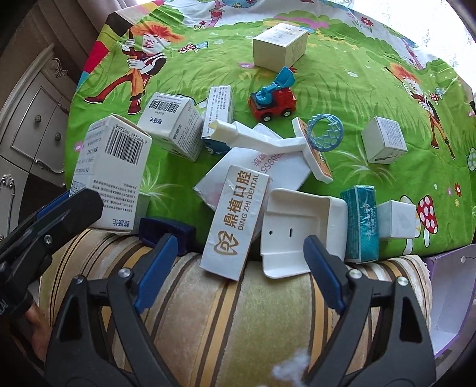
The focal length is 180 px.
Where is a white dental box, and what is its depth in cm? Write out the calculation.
Location: (235, 223)
Opposite edges: (219, 275), (251, 169)
Size in the image = √((251 − 219)² + (275 − 169)²) = 111 px
Physical size ≈ 8.0 cm
Depth = focal length × physical size ÷ size in the image = 180 × 8.0 ÷ 111 = 13.0 cm
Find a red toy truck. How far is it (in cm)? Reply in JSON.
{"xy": [272, 103], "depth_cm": 19.0}
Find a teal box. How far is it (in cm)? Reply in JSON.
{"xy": [360, 223], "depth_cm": 13.2}
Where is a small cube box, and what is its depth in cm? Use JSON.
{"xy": [384, 140], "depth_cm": 14.5}
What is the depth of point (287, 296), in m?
0.110
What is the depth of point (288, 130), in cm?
20.1
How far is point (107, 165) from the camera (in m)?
0.085
